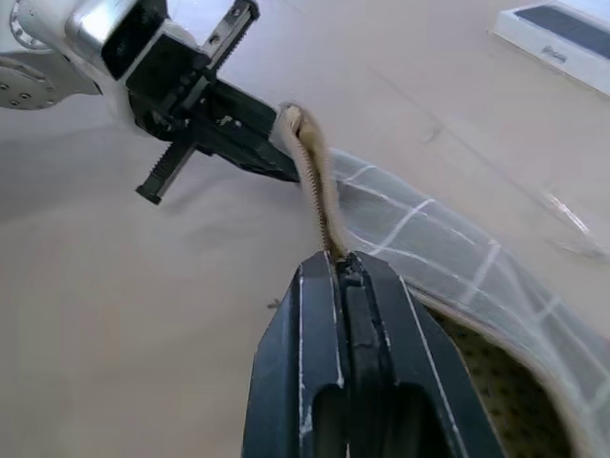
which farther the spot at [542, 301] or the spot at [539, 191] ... the spot at [539, 191]
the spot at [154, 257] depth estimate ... 22.0 centimeters
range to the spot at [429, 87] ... 36.1 centimeters
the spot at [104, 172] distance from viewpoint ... 26.4 centimeters
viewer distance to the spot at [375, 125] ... 31.7 centimeters
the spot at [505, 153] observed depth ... 30.4 centimeters
